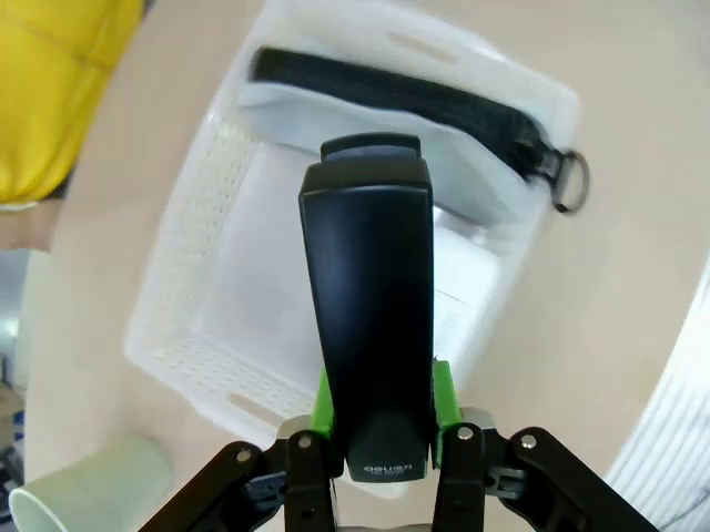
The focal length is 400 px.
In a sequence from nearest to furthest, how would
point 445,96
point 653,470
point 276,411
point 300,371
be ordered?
point 445,96 → point 276,411 → point 300,371 → point 653,470

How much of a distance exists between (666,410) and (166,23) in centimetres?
75.6

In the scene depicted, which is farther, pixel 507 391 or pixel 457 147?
pixel 507 391

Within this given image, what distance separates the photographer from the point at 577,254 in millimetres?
293

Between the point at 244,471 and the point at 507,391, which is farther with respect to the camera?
the point at 507,391

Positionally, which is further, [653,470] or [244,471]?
[653,470]

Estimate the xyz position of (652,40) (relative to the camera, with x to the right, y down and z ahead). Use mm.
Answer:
(295, -230, 270)

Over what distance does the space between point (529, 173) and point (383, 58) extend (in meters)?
0.133

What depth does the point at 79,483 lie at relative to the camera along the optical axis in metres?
0.220

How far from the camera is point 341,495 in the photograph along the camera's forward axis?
32.3 cm

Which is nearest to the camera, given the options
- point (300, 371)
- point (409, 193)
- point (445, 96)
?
point (409, 193)

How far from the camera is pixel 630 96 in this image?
0.278 metres

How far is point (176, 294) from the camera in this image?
0.292 m

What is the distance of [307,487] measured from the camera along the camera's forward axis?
0.287ft

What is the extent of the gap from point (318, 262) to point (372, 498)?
305 mm

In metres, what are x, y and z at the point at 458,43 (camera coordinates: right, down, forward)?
(0.066, -0.147, 0.225)

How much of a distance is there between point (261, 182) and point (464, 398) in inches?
9.52

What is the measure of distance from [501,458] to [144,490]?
1.067 feet

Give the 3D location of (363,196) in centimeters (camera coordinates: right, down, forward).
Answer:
(0.2, -1.7, 8.8)

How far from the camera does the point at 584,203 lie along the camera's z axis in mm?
290

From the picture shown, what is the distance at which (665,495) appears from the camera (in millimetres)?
393

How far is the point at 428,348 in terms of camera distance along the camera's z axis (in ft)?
0.342

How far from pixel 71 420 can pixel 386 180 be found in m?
0.471
